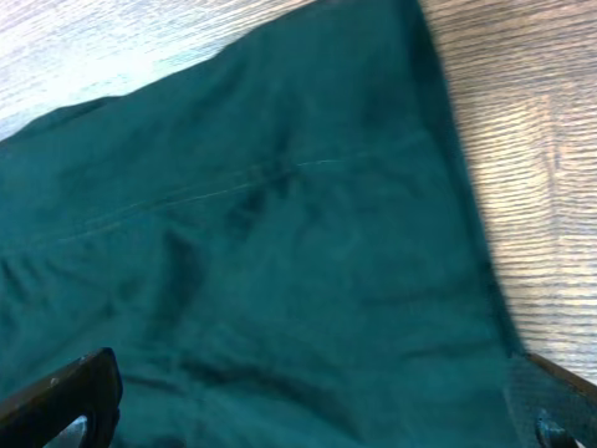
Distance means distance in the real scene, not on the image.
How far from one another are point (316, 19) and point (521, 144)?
0.343 feet

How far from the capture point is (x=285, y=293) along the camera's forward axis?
0.679 feet

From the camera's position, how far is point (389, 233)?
0.180m

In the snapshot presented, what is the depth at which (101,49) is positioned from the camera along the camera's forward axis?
0.794ft

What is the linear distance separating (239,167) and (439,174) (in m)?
0.099

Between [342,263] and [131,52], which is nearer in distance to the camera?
[342,263]

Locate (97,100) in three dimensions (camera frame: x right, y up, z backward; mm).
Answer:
(-120, 74, -247)

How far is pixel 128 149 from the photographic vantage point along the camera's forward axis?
23.7 cm

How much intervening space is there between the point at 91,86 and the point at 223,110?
0.329 feet

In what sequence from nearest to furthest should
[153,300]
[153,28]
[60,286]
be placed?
1. [153,28]
2. [153,300]
3. [60,286]

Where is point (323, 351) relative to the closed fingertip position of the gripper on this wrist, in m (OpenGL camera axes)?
(0.008, -0.029, -0.106)

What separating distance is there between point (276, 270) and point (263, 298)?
17 mm

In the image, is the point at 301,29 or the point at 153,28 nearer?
the point at 301,29

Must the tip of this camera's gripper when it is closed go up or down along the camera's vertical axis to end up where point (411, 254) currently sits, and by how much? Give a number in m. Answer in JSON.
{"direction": "up", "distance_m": 0.021}

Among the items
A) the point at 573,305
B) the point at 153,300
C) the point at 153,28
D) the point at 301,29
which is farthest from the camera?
the point at 153,300

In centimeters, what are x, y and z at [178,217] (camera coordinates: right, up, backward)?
(-6.7, 0.4, -23.1)

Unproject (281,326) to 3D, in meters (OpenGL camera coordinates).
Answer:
(-0.008, -0.053, -0.209)

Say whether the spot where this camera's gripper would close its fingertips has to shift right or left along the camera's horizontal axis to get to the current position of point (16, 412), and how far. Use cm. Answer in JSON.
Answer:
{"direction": "left", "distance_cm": 5.0}

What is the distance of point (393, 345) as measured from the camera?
18.4 centimetres

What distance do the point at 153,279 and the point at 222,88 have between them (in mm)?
118

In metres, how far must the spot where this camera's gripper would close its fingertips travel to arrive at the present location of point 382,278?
0.095

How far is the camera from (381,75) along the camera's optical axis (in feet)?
0.558

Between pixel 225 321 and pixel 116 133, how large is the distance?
0.410ft

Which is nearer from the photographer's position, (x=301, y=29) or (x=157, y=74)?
(x=301, y=29)

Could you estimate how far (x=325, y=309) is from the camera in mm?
197

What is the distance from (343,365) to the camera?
196 millimetres

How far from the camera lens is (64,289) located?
28.3 centimetres
